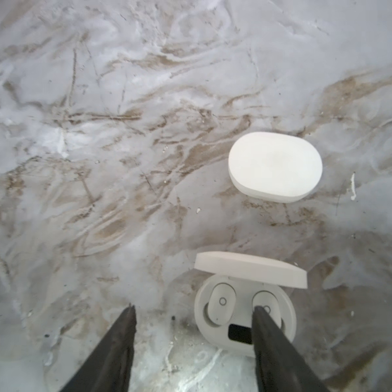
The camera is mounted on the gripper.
Prompt: From the wrist camera's point of view, how high or low is the lid near (252,268) relative to the gripper's aim? (Unit: cm) No need to be exact.
Response: up by 1 cm

Prompt: How far from the tips of my gripper is the open charging case near (200,317)? (Unit: cm) No need to be exact.
Response: approximately 5 cm

Prompt: How far does the camera sit from the lid near (252,268)? (Unit: cm) No need to be exact.
Response: approximately 10 cm

Prompt: Compute the lateral displacement of the lid near (252,268) from the center of the fingertips. (Unit: cm) No need to be exact.
Response: right by 3 cm

